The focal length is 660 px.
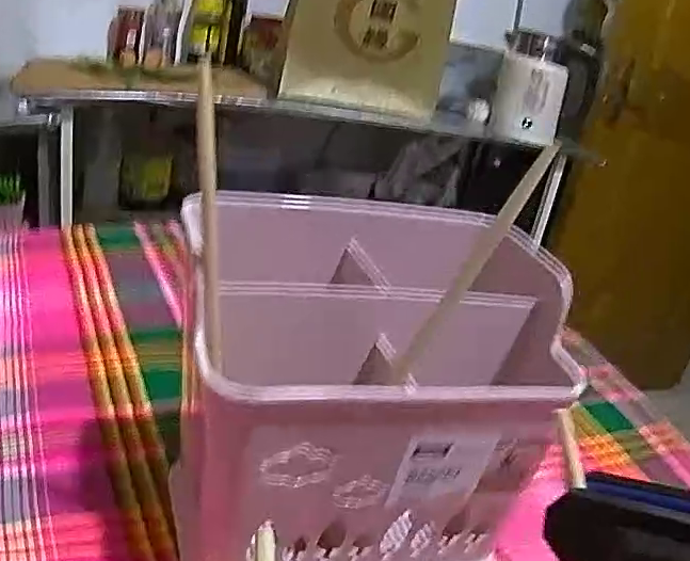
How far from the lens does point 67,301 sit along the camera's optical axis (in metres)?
0.434

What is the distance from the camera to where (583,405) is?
1.454ft

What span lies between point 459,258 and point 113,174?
125.1cm

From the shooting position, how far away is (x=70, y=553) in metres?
0.245

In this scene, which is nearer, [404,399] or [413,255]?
[404,399]

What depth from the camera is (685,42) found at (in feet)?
4.708

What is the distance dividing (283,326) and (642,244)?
1689 millimetres

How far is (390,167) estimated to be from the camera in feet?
5.246

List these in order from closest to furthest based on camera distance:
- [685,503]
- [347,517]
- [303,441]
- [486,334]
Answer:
[685,503]
[303,441]
[347,517]
[486,334]

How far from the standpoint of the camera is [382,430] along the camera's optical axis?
21.6 centimetres

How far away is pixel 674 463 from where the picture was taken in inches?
15.88

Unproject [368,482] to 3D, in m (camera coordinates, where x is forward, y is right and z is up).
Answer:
(0.226, 0.009, -0.072)

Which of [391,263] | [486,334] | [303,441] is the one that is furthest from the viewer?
[391,263]

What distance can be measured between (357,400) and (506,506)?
0.102 meters

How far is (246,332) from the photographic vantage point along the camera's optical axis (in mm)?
234

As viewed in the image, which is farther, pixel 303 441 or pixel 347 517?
pixel 347 517

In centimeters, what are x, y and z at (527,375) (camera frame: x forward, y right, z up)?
(27.3, 7.8, -3.8)

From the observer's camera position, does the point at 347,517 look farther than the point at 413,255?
No

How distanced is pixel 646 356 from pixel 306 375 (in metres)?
1.978

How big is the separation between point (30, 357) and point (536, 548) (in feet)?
1.023

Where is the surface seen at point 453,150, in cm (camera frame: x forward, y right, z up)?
(161.6, 27.1, 33.3)

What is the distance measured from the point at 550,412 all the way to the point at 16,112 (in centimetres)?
103.9

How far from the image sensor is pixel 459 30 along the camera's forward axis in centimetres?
166.5
